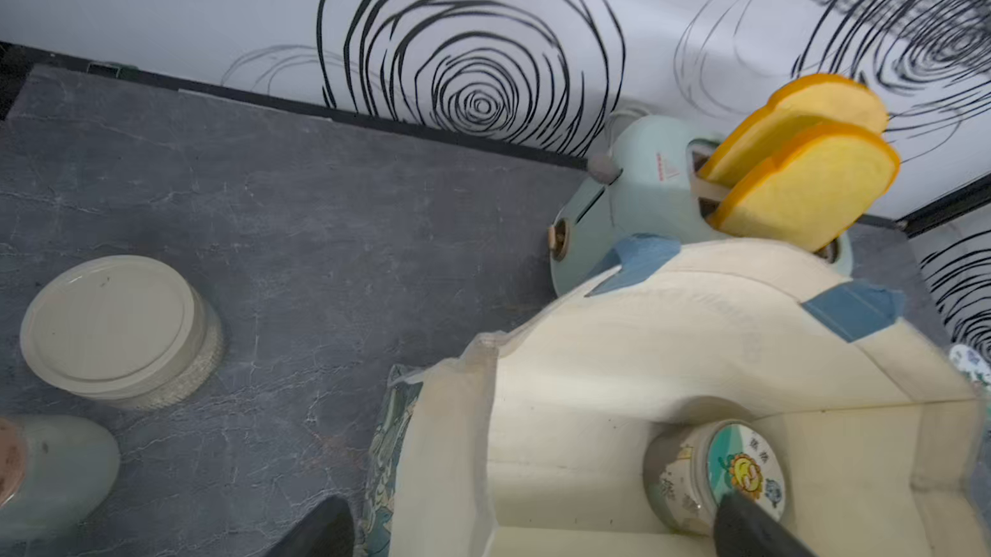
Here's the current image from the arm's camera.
Along where the gripper points, the separation between its tips and the tan lid seen at 112,335 is 0.144m.
With respect to the fingers, the tan lid seen at 112,335 is located on the left.
